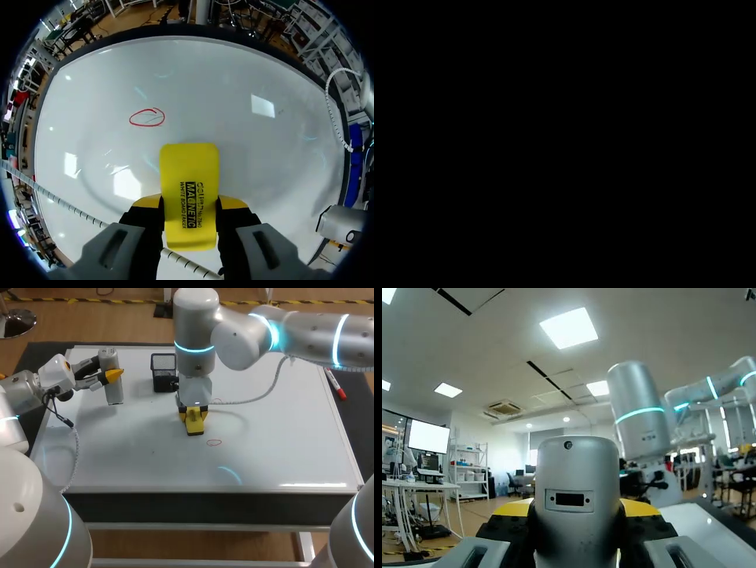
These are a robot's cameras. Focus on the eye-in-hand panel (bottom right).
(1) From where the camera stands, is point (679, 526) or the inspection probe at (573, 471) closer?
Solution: the inspection probe at (573, 471)
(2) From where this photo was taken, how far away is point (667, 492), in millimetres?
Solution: 222 mm
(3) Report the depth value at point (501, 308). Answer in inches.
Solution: 56.1 in
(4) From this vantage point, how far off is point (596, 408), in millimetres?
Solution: 4340 mm
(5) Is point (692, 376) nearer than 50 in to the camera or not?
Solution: no
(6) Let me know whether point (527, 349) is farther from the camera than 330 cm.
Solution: no
